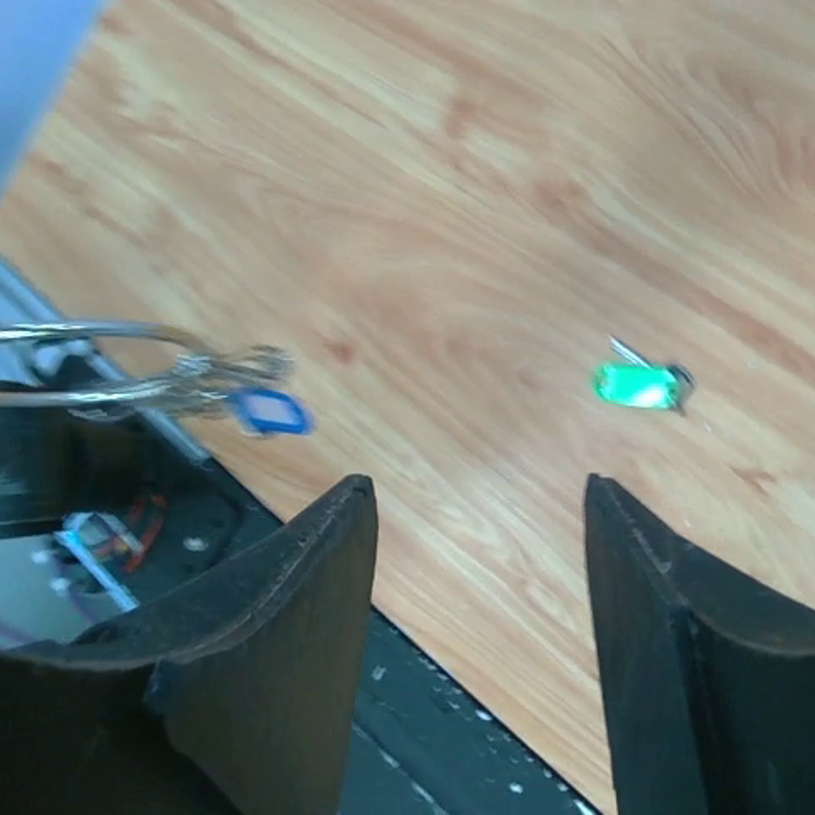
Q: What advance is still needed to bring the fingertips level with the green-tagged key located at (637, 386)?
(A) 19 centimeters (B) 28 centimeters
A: (A) 19 centimeters
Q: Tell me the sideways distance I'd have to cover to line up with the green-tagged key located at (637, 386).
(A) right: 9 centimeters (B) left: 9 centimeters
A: (A) right: 9 centimeters
